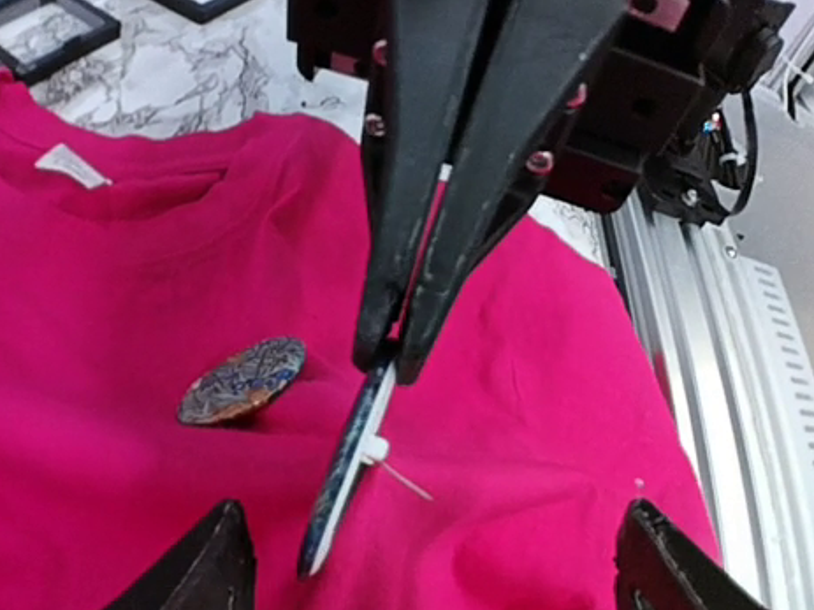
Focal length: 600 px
| the fabric seen at (53, 310) lateral side vs the fingertips | left |
| the fabric seen at (53, 310) along-axis distance ahead of gripper (inches) | 3.6 |
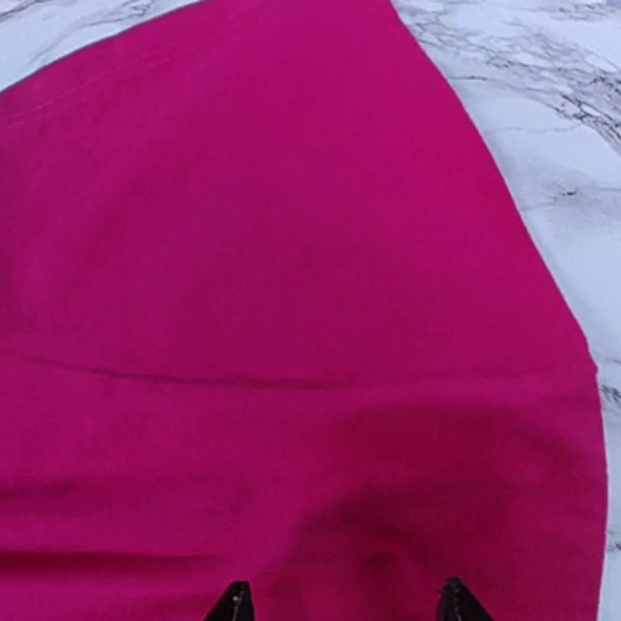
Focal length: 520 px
| the fabric seen at (231, 321) lateral side vs the fingertips | left |
| the fabric seen at (231, 321) along-axis distance ahead of gripper (inches) | 2.4 |
